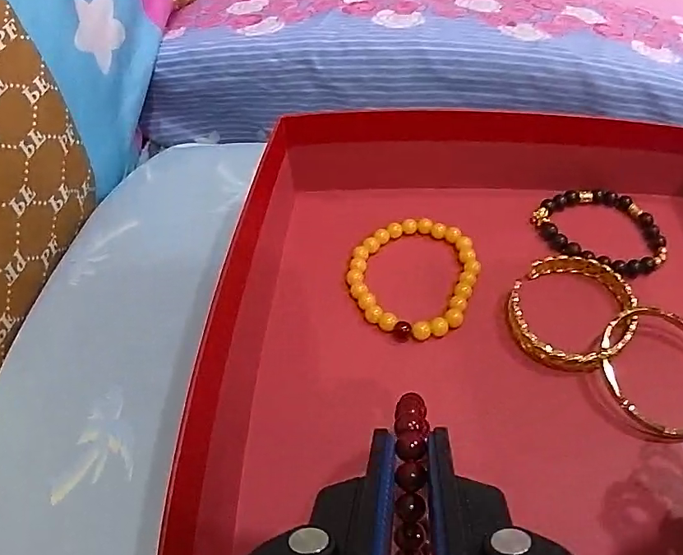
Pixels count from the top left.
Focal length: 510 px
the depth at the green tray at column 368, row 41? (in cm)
This image doesn't seem to have a green tray in it.
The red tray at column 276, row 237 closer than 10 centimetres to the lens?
no
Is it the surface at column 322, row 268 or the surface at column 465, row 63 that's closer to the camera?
the surface at column 322, row 268
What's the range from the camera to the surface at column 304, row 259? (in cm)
about 23.5 centimetres
